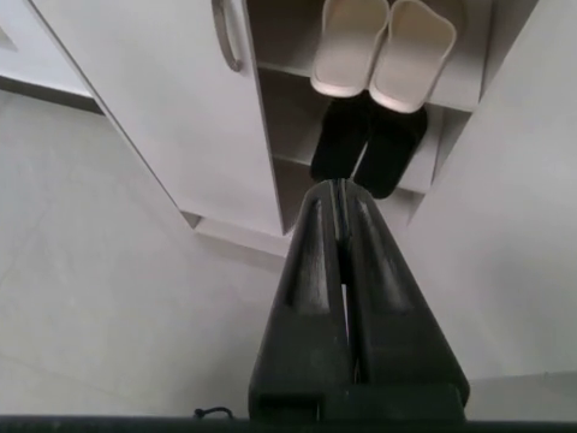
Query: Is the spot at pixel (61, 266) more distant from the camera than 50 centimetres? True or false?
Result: true
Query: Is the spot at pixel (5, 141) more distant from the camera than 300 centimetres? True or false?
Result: false
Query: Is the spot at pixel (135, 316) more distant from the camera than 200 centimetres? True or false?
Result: false
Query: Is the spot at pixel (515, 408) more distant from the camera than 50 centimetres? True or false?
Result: true
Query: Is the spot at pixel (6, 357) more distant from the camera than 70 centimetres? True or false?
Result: true
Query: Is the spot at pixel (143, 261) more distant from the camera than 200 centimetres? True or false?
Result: false
